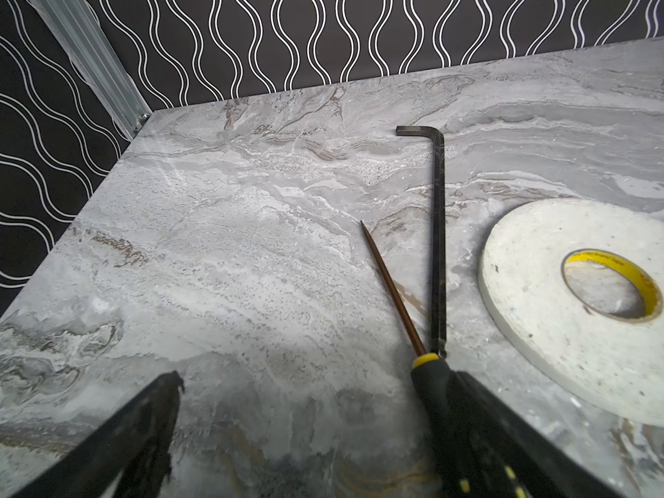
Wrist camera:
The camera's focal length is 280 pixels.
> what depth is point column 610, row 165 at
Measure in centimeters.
21.8 centimeters from the camera.
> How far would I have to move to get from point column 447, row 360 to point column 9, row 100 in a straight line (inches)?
Looks like 17.5 inches.
